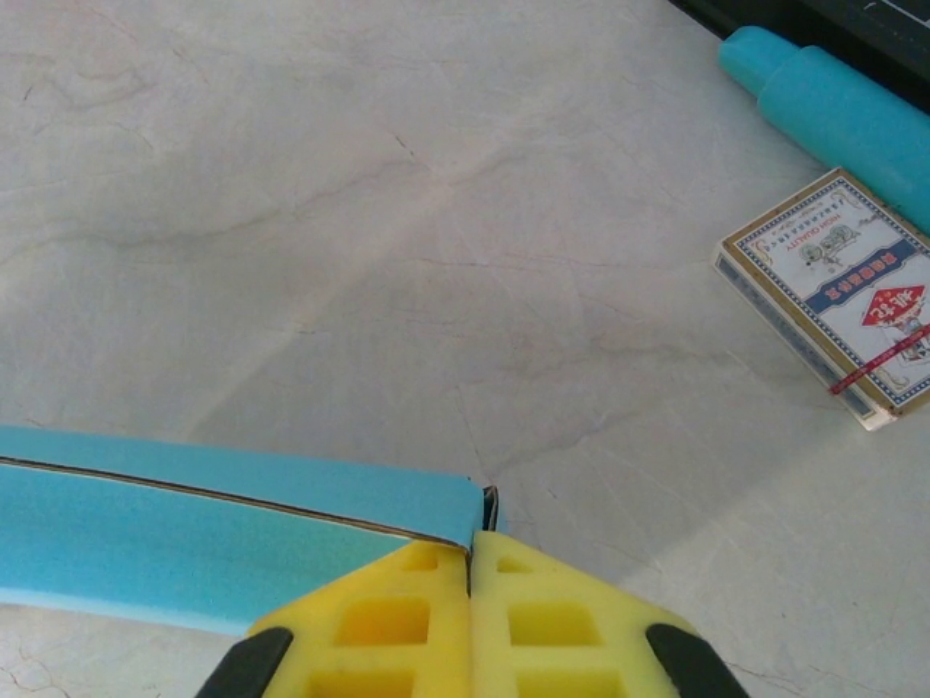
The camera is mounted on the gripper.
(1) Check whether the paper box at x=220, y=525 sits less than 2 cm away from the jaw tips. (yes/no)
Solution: No.
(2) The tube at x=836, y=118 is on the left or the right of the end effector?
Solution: Right.
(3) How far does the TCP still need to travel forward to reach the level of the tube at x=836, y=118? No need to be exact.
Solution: 18 cm.
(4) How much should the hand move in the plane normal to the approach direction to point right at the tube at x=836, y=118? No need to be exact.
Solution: Right: 15 cm, up: 6 cm.
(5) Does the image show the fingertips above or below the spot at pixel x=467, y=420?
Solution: Below.
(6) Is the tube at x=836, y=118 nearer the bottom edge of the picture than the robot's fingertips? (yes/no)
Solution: No.
